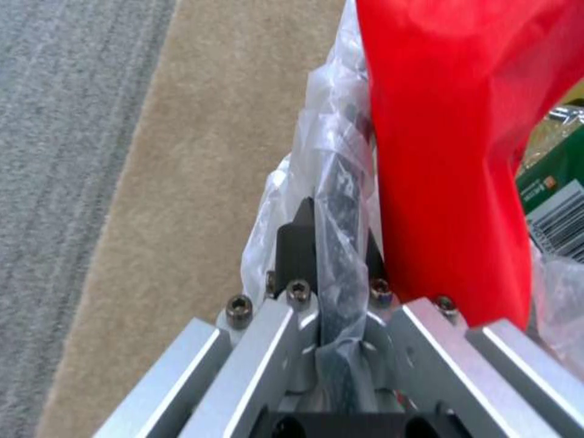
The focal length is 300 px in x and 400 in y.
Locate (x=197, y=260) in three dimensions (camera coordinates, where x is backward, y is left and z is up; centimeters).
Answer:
(-34.8, 11.0, -3.4)

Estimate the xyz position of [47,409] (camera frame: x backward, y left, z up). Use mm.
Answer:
(-280, 233, -134)

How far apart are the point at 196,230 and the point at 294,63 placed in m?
0.247

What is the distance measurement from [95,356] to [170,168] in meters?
0.178

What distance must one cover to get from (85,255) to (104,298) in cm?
4.7

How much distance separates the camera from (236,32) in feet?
1.508

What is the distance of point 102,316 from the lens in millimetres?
312

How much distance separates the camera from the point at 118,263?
1.087 feet

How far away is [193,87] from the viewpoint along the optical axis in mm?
417

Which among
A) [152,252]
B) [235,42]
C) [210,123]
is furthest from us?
[235,42]

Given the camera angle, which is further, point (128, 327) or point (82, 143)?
point (82, 143)

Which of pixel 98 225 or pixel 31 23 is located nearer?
pixel 98 225

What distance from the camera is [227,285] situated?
0.345 metres

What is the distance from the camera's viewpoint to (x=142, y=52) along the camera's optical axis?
0.427 meters

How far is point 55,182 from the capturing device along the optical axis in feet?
1.143

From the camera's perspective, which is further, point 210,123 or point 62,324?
point 210,123

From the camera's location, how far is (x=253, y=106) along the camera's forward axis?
1.392 feet

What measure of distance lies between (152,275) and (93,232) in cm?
8.0

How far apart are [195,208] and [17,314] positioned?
194 mm

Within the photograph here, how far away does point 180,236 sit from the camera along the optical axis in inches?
13.89

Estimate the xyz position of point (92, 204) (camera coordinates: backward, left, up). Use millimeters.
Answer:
(-348, 235, 16)

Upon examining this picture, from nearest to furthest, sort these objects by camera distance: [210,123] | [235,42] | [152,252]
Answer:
1. [152,252]
2. [210,123]
3. [235,42]

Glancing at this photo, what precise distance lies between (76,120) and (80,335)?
0.683 ft
